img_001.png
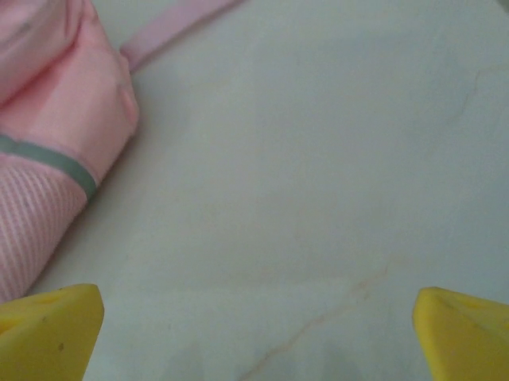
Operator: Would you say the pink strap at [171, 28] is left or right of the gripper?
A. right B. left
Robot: B. left
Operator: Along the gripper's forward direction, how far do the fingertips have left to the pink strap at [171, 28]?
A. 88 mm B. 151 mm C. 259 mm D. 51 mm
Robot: C. 259 mm
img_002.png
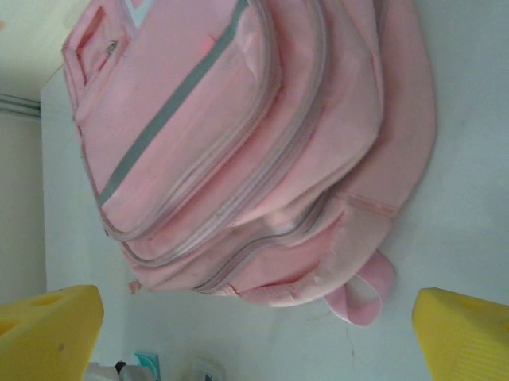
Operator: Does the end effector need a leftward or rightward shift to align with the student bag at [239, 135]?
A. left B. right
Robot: A. left
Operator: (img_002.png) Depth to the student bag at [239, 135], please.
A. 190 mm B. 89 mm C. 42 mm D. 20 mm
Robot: A. 190 mm
